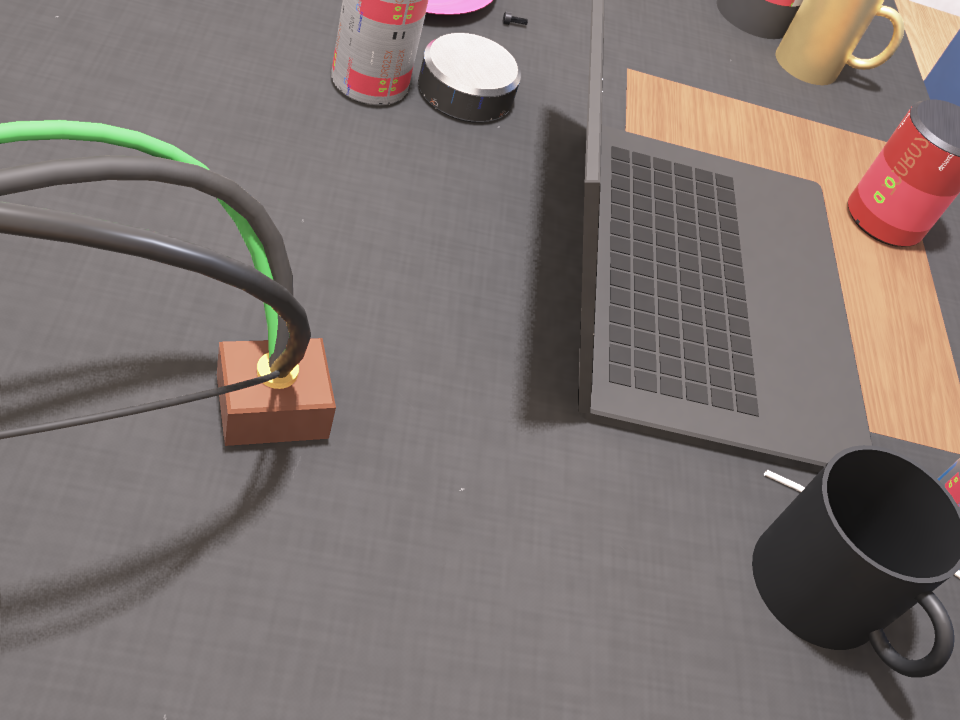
### depth of the can located at column 911, row 176
Measure in m. Use a full sentence.
In this image, the depth of the can located at column 911, row 176 is roughly 0.849m.

### depth of the laptop located at column 710, row 300
Measure in m. Use a full sentence.
In this image, the depth of the laptop located at column 710, row 300 is roughly 0.781m.

### depth of the mug located at column 846, row 581
Measure in m. Use a full sentence.
In this image, the depth of the mug located at column 846, row 581 is roughly 0.577m.

### depth of the point at column 236, row 374
Measure in m. Use a full sentence.
In this image, the depth of the point at column 236, row 374 is roughly 0.602m.

### depth of the point at column 229, row 165
Measure in m. Use a full sentence.
In this image, the depth of the point at column 229, row 165 is roughly 0.764m.

### depth of the point at column 766, row 355
Measure in m. Use a full sentence.
In this image, the depth of the point at column 766, row 355 is roughly 0.759m.

### Does the point at column 7, row 185 appear deeper in the image than the point at column 598, row 625? Reply YES or NO.
NO

### what depth is the point at column 592, row 83 at
Measure in m. Use a full sentence.
Relative to the camera, the point at column 592, row 83 sits at a depth of 0.594m.

